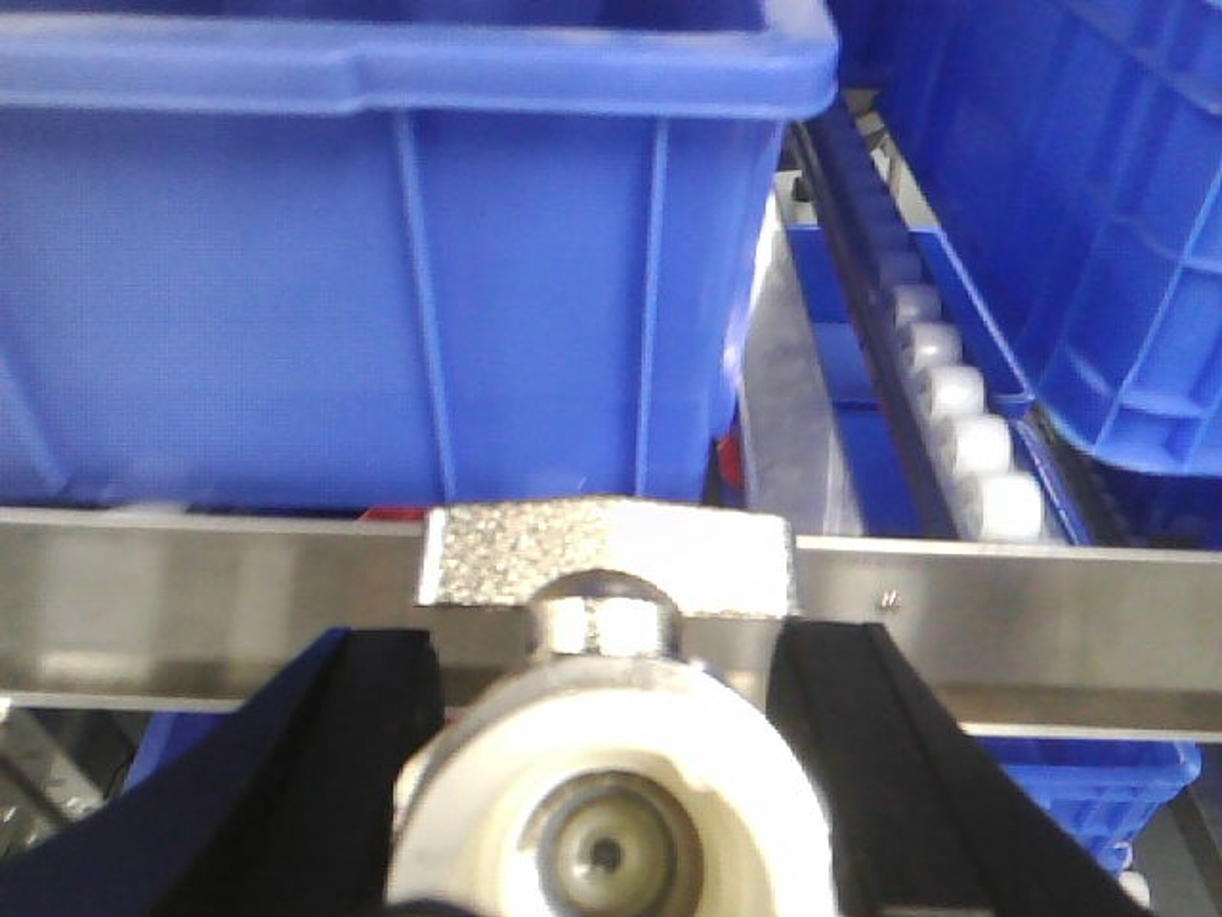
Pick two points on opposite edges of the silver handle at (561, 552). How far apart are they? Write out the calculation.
Real size ≈ 4.2 cm
Endpoints: (424, 547), (791, 562)
Apparent size = sqrt((791 - 424)^2 + (562 - 547)^2) = 367 px
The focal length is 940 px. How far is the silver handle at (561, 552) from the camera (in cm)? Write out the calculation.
Depth = focal length * real size / apparent size = 940 * 4.2 / 367 = 10.8 cm
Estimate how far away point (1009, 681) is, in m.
0.320
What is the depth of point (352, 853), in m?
0.079
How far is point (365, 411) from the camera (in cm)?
31.7
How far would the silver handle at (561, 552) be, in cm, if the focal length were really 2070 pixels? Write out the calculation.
Depth = focal length * real size / apparent size = 2070 * 4.2 / 367 = 23.7 cm
